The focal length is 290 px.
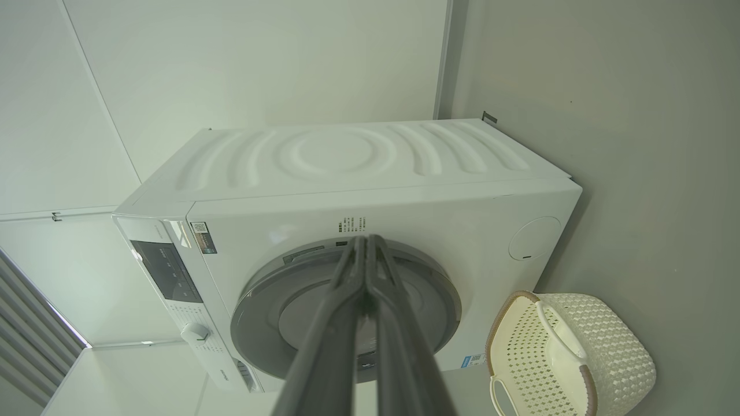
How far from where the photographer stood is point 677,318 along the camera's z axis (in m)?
0.35

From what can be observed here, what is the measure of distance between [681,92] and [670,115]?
0.03 meters

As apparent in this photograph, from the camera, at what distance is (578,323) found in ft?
1.32

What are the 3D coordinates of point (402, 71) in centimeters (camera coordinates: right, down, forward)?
(10.0, -40.2, 86.4)

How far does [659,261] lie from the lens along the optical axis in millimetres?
365

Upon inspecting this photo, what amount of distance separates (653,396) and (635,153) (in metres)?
0.35

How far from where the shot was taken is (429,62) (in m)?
0.88

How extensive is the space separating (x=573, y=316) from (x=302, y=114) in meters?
0.79

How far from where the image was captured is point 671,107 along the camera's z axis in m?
0.33

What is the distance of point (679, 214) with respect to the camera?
33.7 cm

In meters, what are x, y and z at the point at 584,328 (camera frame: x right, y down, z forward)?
(0.304, 0.176, 0.397)

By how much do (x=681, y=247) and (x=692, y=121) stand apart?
15.2 centimetres

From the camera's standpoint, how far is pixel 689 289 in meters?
0.34

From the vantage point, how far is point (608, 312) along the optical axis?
0.42m

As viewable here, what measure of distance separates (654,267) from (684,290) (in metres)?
0.04

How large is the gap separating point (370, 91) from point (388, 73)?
73mm

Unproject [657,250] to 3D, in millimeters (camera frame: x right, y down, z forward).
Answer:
(381, 61, 366)

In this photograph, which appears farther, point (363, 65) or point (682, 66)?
point (363, 65)

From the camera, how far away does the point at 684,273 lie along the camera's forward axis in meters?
0.34
